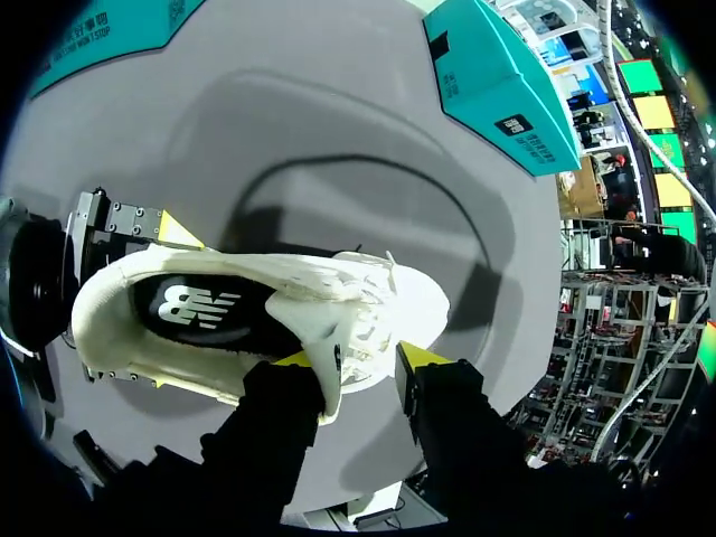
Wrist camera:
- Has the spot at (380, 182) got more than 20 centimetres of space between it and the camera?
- yes
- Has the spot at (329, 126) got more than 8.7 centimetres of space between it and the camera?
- yes
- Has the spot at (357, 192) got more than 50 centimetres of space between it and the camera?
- no
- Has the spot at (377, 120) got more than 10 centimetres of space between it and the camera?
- yes
